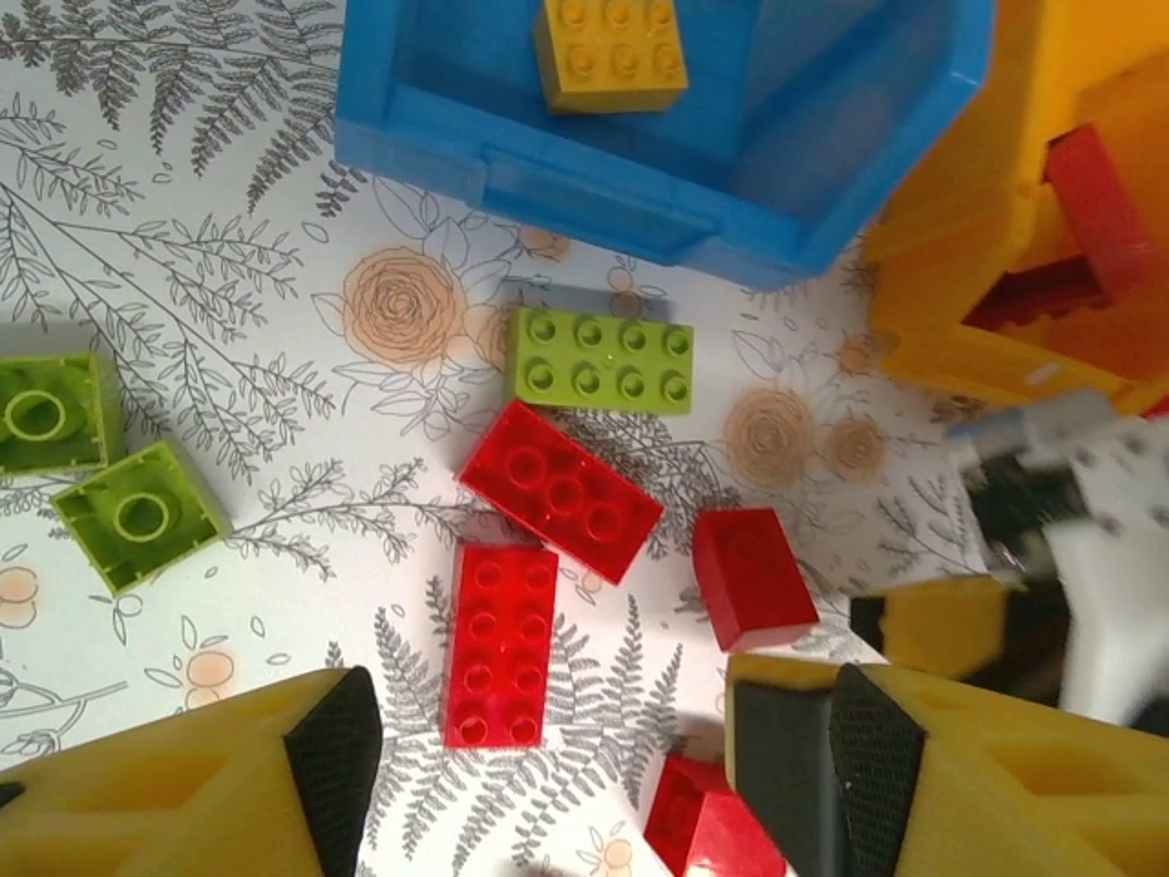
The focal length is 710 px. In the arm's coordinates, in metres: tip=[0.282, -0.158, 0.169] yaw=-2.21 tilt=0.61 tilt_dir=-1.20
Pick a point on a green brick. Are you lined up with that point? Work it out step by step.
Green brick: pixel (603, 359)
Where the gripper would land if lowered vertically: (438, 567)
Error right in the picture ≈ 0.052 m
Error up in the picture ≈ 0.070 m
Picture right, in the arm's axes = (cos(yaw), sin(yaw)) = (cos(-2.21), sin(-2.21)) = (-0.597, -0.803)
Picture up, in the arm's axes = (-sin(yaw), cos(yaw)) = (0.803, -0.597)
Move = error right × picture right + error up × picture up = 0.052 × (-0.597, -0.803) + 0.070 × (0.803, -0.597) = (0.025, -0.084) m
Target = tip + move = (0.282, -0.158) + (0.025, -0.084) = (0.307, -0.242) m
Length of the move = √(0.025² + (-0.084)²) = 0.088 m
Lined up (within 0.02 m)? 0.088 ≥ 0.02, so no
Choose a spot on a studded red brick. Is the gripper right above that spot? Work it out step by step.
Studded red brick: pixel (499, 618)
Where the gripper would land if lowered vertically: (438, 567)
Error right in the picture ≈ 0.016 m
Error up in the picture ≈ -0.014 m
Picture right, in the arm's axes = (cos(yaw), sin(yaw)) = (cos(-2.21), sin(-2.21)) = (-0.597, -0.803)
Picture up, in the arm's axes = (-sin(yaw), cos(yaw)) = (0.803, -0.597)
Move = error right × picture right + error up × picture up = 0.016 × (-0.597, -0.803) + (-0.014) × (0.803, -0.597) = (-0.021, -0.004) m
Target = tip + move = (0.282, -0.158) + (-0.021, -0.004) = (0.261, -0.162) m
Length of the move = √((-0.021)² + (-0.004)²) = 0.021 m
Lined up (within 0.02 m)? 0.021 ≥ 0.02, so no
